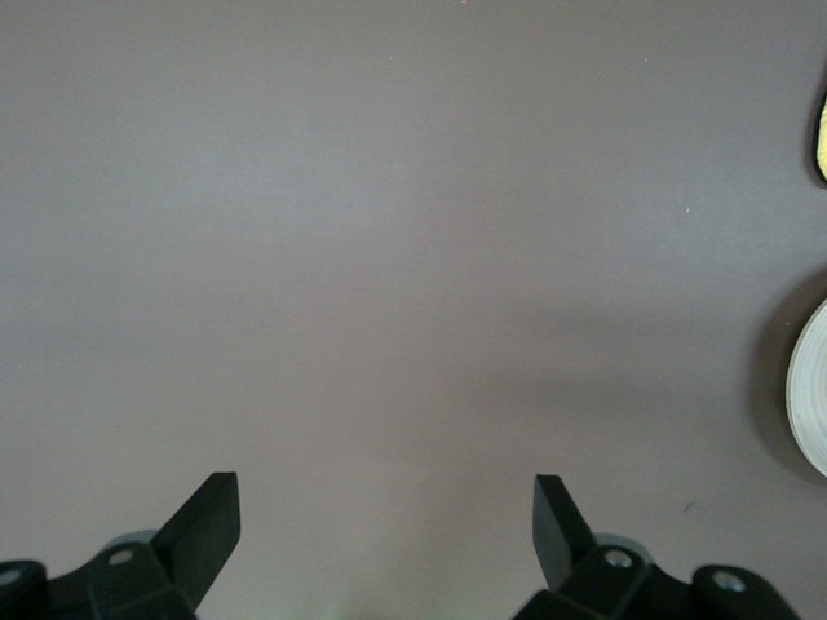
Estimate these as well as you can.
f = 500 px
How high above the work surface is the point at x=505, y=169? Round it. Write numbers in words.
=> zero centimetres
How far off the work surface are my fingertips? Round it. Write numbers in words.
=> forty-seven centimetres
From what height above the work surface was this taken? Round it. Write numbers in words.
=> sixty-two centimetres
